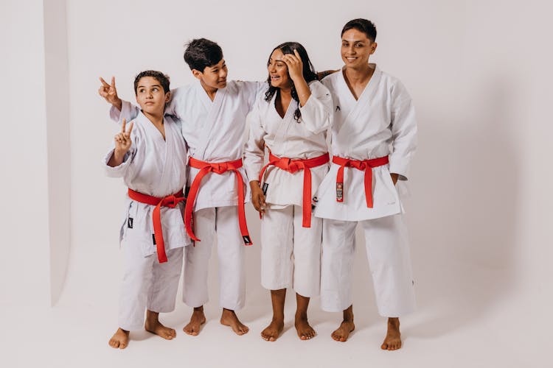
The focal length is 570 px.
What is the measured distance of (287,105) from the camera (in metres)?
2.93

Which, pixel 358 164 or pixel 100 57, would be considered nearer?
pixel 358 164

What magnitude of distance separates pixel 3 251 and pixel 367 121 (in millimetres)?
2260

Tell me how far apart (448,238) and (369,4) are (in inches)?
71.3

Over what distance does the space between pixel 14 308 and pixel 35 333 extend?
1.12 feet

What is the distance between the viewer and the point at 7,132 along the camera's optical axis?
10.7 feet

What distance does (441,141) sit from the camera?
422 centimetres

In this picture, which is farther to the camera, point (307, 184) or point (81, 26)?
point (81, 26)

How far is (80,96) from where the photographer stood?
3941 millimetres

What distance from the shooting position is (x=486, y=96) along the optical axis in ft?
12.7

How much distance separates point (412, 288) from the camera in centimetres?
305

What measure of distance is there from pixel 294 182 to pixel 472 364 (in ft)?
4.15

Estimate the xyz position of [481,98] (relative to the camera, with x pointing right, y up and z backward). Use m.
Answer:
(1.40, 0.59, -3.91)

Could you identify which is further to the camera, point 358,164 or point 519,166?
point 519,166

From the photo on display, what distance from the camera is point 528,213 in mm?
3461

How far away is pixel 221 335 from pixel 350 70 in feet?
5.21

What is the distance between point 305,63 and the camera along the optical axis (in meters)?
2.88

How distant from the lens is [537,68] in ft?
10.8

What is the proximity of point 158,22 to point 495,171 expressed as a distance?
8.19ft

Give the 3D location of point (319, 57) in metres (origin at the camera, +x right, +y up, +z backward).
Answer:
(0.29, 0.86, -3.88)

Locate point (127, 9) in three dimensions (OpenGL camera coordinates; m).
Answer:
(-1.03, 1.20, -3.93)
